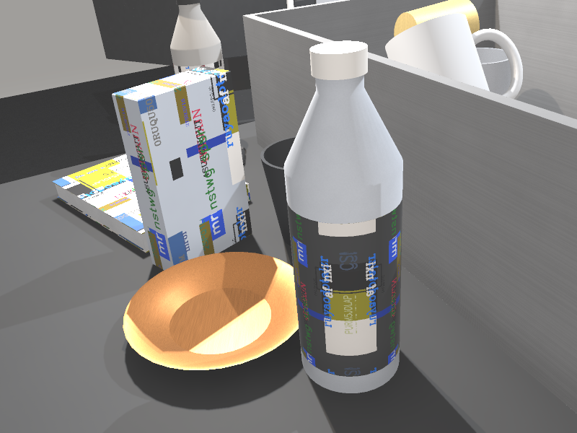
what depth is the spot at <246, 203> at
Answer in millimetres. Number only.

531

Please tell me the depth of the spot at <504, 24> as seen from the camera. Answer in millimetres. Number only.

809

How far from the box at <185, 163> is the bottle at <345, 227>? Answer in millimetres. Number only.

209

I'd like to know which is nearer the camera: the spot at <576, 147> or the box at <185, 163>.

spot at <576, 147>

Between the spot at <237, 366> and the plate at <213, 311>, what's the distance? Answer in millimetres. Number only.

64

farther from camera: the plate at <213, 311> or the bottle at <345, 227>?

plate

For this image, determine the depth of the spot at <237, 366>. Answer in millimetres. Number only.

389

Give the depth of the spot at <270, 223> relative to the camera. Answer in millimetres. Number only.

566

